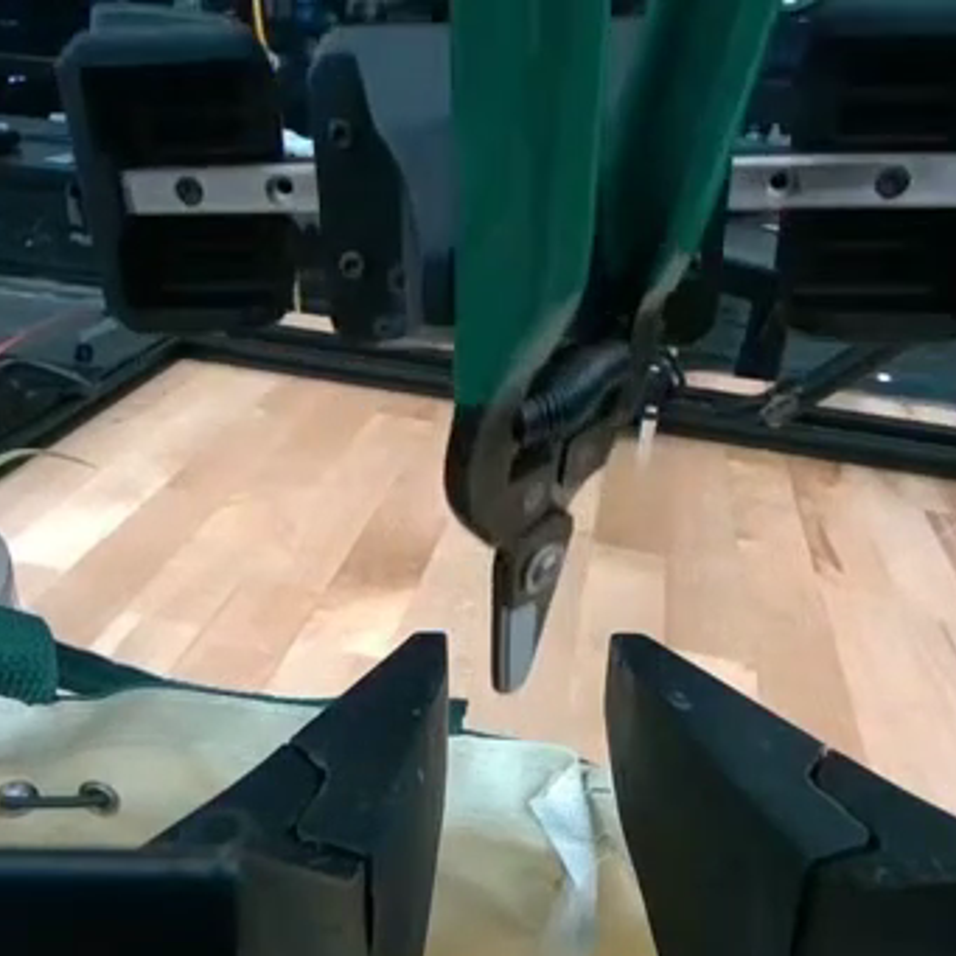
Question: Is the pruning shears seen at <550, 421> beyond where the jaws end up after a 60 mm advance along their pointing direction?
(A) No
(B) Yes
Answer: (A)

Question: Measure the sideways offset of the pruning shears seen at <550, 421> from the jaws. Report lengths in mm.
Answer: 6 mm right

